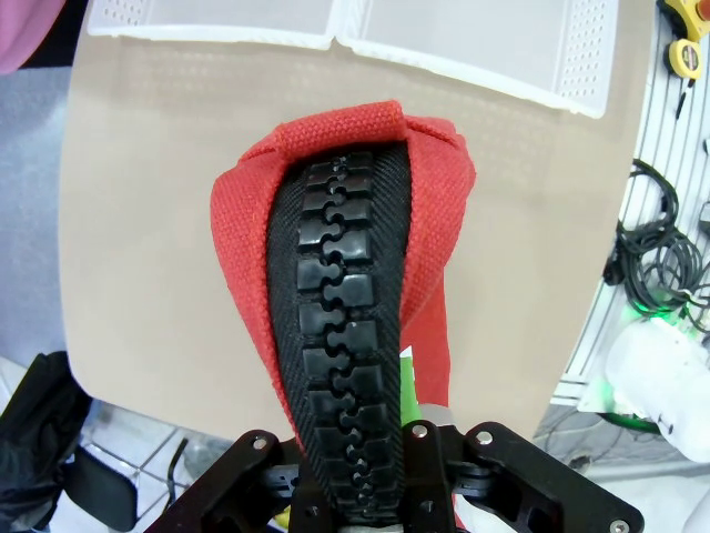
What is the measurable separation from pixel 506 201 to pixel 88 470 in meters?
1.646

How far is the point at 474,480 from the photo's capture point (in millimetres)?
95

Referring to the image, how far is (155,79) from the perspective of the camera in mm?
320

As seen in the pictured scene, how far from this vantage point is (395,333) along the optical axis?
0.228 ft

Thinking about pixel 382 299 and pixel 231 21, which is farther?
pixel 231 21

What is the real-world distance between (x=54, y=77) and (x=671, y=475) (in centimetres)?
359.3

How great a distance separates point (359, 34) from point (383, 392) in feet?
1.047

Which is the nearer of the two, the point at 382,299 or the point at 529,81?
the point at 382,299

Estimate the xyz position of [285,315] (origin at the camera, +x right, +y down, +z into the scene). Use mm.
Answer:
(-13, 8, 72)

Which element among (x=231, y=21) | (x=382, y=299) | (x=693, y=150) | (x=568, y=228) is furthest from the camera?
(x=693, y=150)

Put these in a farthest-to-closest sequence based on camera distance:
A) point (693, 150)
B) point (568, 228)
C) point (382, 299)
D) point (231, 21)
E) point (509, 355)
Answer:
1. point (693, 150)
2. point (509, 355)
3. point (568, 228)
4. point (231, 21)
5. point (382, 299)

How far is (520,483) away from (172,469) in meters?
1.773

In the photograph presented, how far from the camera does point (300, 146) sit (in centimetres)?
8.0

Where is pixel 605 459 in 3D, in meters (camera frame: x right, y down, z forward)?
(1.231, 0.923, 1.578)

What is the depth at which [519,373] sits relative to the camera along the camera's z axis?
41.5 cm

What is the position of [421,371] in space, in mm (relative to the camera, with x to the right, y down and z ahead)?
(28, 42, 169)

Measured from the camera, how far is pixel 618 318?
53.5 centimetres

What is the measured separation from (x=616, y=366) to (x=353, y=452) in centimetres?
63.2

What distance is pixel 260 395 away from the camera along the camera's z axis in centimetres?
42.6

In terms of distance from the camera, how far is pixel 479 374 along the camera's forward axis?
0.415 metres

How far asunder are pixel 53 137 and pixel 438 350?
1.699m

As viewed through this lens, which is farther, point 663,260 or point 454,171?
point 663,260

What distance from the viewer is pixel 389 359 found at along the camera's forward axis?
0.226 feet
